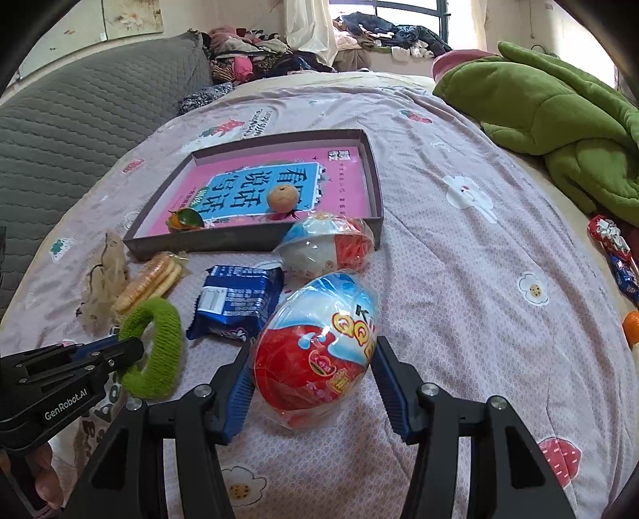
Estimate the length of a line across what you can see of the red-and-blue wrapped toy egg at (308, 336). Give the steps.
True size ≈ 4.2 cm
Edges: (279, 306), (356, 385)
Apparent size = sqrt((356 - 279)^2 + (385 - 306)^2) = 110 px
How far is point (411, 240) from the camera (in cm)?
21.2
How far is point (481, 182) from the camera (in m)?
0.27
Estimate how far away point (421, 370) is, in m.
0.14
